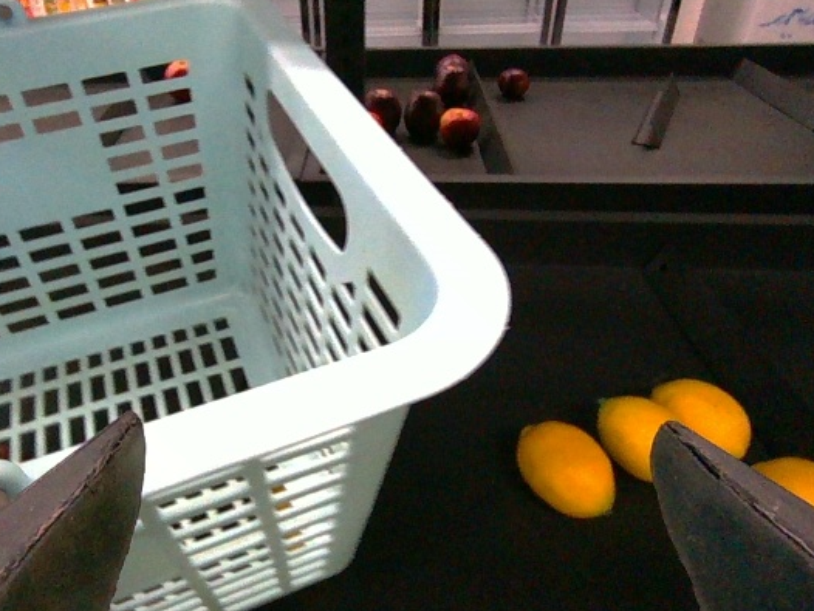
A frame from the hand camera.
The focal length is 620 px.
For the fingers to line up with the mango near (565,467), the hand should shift 15.8 centimetres to the right.
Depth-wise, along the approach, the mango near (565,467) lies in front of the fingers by 26.7 centimetres.
